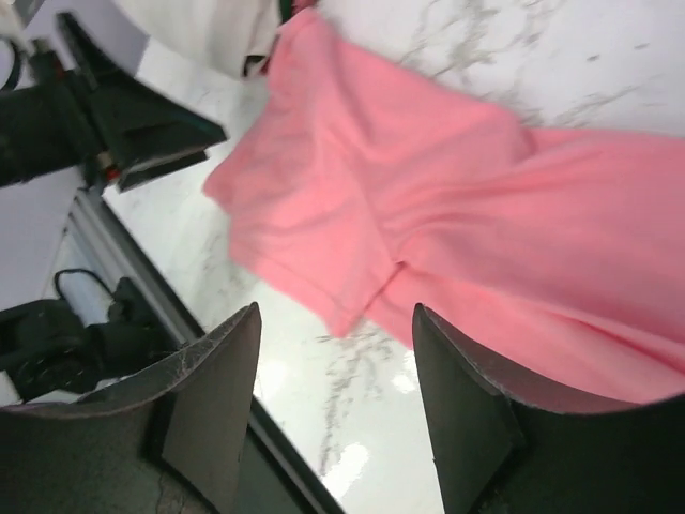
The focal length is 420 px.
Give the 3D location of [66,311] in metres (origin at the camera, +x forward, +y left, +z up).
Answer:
(0.418, 0.276, -0.053)

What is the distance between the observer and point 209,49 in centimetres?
38.1

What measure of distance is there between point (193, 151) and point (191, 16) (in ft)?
0.550

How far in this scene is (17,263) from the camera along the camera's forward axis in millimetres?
657

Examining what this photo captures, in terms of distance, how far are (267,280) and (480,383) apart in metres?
0.325

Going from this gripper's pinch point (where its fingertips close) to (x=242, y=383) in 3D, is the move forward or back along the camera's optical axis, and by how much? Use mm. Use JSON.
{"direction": "back", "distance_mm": 29}

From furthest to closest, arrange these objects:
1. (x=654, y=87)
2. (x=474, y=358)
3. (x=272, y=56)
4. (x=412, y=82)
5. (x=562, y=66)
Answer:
(x=272, y=56) > (x=412, y=82) > (x=562, y=66) > (x=654, y=87) > (x=474, y=358)

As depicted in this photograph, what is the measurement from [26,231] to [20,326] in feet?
1.100

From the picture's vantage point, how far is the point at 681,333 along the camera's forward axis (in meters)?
0.210

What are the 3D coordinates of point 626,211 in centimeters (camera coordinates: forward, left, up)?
(22.8, -15.7, 2.6)

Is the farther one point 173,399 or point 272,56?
point 272,56

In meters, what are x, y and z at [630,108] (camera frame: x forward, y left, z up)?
(0.229, -0.161, 0.083)

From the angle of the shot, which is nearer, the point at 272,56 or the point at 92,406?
the point at 92,406

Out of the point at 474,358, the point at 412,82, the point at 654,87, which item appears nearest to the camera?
the point at 474,358

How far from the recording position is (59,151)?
0.902 ft

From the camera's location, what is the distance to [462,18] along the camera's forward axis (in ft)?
0.950

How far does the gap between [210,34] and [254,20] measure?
0.042 metres

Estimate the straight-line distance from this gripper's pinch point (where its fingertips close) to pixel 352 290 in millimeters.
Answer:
178

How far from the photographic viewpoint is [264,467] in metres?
0.380

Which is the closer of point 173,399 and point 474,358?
point 173,399

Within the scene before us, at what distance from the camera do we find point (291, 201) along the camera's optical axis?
13.97 inches

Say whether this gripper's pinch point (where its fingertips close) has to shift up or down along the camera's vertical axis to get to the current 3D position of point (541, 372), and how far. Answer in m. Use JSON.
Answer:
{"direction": "down", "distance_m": 0.048}

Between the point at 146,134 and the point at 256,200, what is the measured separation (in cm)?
11.5

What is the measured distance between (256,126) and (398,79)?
0.145m

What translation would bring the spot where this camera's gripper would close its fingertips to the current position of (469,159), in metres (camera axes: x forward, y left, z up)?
(0.117, -0.084, 0.084)

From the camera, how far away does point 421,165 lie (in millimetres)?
286

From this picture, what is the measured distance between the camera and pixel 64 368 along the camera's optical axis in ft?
1.265
